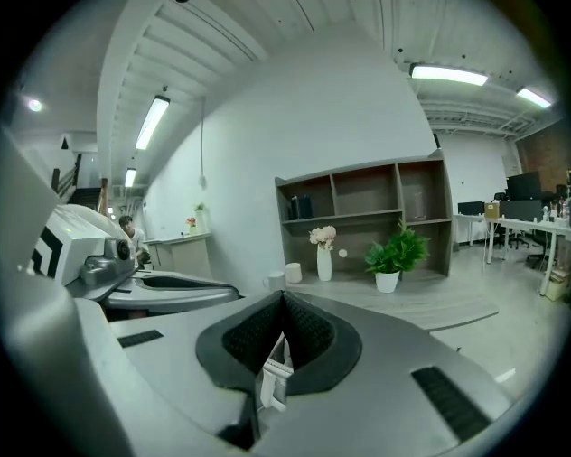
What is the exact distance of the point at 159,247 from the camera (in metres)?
1.17

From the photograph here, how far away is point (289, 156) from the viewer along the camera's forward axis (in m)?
0.84

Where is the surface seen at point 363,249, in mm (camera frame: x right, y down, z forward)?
(444, 122, 709)

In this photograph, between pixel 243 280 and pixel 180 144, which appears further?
pixel 180 144

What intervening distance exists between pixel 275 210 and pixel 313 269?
0.48m

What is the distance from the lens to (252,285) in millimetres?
1164

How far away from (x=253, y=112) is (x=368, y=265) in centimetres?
142.7

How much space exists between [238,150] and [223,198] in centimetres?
45.3

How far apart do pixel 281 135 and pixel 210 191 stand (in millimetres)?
906

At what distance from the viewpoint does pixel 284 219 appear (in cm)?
80.7

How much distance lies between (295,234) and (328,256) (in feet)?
0.89

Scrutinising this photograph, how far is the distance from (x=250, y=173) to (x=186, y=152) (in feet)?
4.58

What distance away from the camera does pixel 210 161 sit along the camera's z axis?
1.26 m

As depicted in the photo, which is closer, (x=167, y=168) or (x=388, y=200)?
(x=388, y=200)

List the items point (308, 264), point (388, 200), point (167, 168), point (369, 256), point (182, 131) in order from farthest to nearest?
point (167, 168) > point (182, 131) > point (308, 264) > point (388, 200) > point (369, 256)

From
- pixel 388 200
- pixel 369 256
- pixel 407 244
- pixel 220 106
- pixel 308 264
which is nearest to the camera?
pixel 407 244

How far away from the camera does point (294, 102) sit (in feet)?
2.48

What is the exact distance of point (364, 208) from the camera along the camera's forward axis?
26.67 inches

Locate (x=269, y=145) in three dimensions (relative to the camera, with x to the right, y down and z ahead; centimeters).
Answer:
(-11.5, -60.2, 89.7)

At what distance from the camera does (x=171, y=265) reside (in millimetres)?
1226

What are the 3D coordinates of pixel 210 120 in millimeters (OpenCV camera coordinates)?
(-887, -1266, 1221)

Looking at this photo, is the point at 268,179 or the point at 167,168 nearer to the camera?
the point at 268,179

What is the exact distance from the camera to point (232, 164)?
109.4 cm
